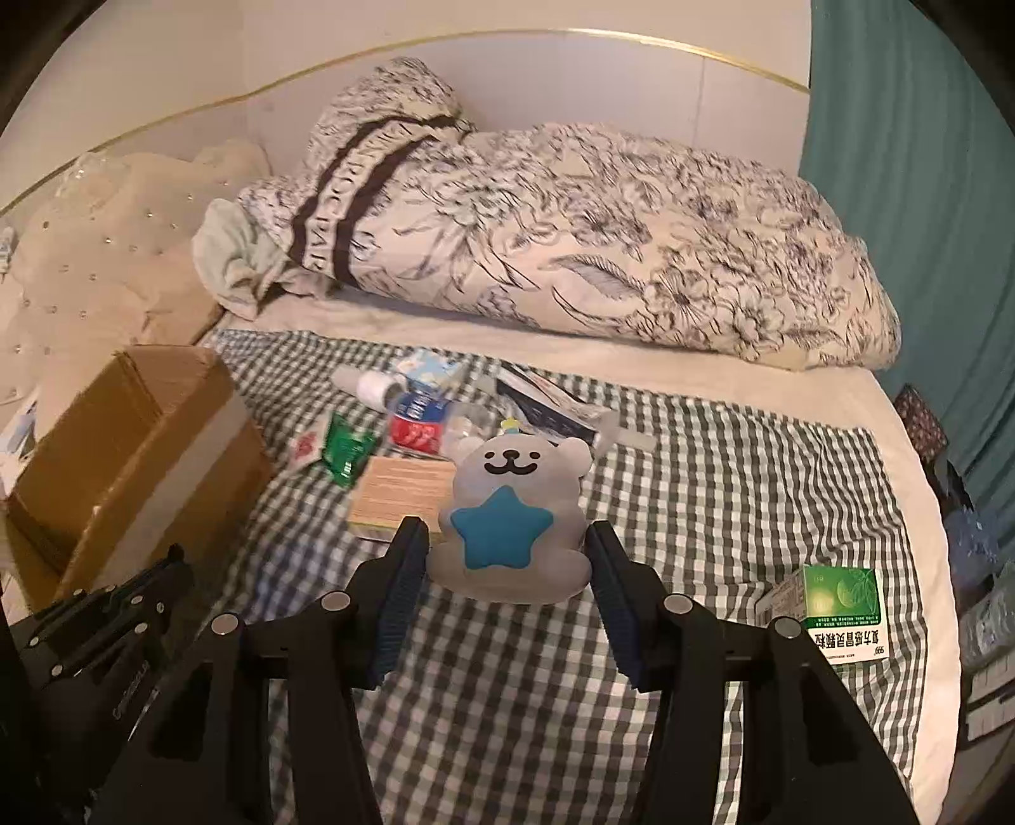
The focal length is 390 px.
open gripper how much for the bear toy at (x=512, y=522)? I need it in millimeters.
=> 44mm
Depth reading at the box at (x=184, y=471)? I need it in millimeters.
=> 226mm
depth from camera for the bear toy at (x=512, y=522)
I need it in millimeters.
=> 110mm
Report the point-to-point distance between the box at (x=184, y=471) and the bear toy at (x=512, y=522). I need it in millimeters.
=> 277mm
